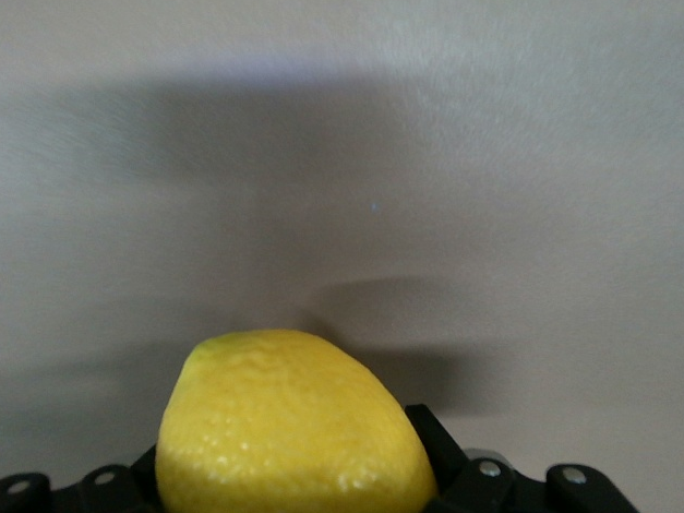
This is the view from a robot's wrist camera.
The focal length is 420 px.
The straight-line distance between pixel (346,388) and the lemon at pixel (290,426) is 0.019 m.
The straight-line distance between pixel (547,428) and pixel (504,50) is 0.149 m.
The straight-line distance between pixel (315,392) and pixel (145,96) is 0.114 m.
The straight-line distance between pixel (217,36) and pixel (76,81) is 0.052 m.
